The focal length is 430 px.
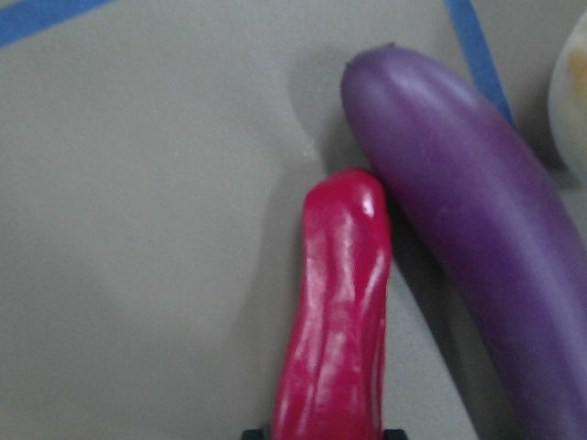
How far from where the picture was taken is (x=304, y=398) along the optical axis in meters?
0.124

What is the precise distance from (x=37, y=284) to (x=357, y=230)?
0.102 meters

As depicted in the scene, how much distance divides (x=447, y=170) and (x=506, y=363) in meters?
0.065

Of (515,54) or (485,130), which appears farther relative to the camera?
(515,54)

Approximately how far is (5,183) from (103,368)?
2.62 inches

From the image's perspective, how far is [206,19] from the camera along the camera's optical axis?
0.436 ft

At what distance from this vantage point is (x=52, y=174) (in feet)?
0.434

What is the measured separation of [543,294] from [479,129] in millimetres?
49

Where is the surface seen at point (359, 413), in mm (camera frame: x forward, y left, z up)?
(121, -19, -55)

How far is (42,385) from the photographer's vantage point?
13.9 cm

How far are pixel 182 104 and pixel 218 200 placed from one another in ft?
0.107

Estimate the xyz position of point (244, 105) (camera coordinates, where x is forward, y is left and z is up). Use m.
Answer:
(0.138, 0.016, 0.038)

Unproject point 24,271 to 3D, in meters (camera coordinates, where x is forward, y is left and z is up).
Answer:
(0.134, 0.085, -0.016)

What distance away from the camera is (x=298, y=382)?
125 mm

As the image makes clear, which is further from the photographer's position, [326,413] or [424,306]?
[424,306]

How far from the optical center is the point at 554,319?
0.119m

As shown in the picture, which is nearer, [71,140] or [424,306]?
[71,140]

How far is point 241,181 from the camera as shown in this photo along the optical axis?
0.460 feet

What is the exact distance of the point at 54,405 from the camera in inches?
5.54

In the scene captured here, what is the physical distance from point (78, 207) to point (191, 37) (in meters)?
0.064

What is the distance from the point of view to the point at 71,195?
13.4 cm
